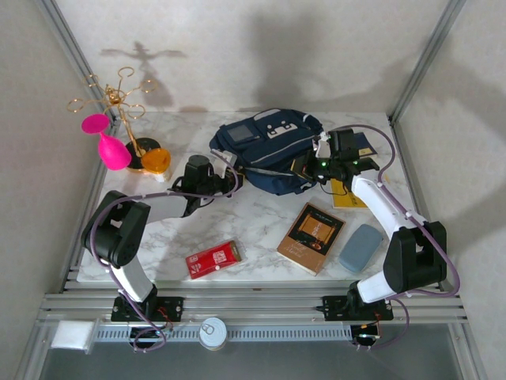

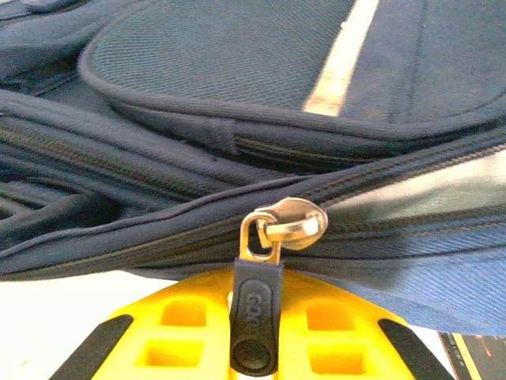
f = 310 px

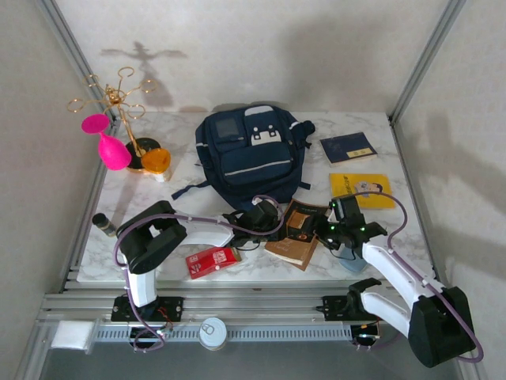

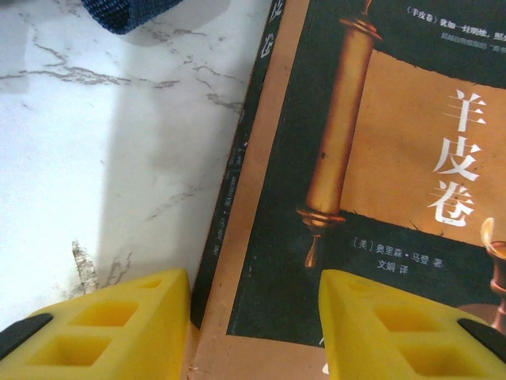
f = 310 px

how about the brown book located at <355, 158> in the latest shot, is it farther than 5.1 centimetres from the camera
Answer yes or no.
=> Yes.
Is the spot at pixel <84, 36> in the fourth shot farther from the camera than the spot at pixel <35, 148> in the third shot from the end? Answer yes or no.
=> No.
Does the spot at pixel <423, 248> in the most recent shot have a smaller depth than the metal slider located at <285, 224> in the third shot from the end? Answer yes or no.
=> No.
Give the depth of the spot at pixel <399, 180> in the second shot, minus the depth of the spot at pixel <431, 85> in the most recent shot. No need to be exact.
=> -3 centimetres.
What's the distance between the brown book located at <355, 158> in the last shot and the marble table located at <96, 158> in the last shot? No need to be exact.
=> 8 centimetres.
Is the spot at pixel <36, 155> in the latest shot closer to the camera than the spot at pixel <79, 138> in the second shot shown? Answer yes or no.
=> Yes.
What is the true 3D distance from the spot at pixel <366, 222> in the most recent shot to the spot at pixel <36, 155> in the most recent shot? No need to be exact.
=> 9 centimetres.
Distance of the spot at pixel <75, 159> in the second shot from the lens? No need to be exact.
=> 10 centimetres.
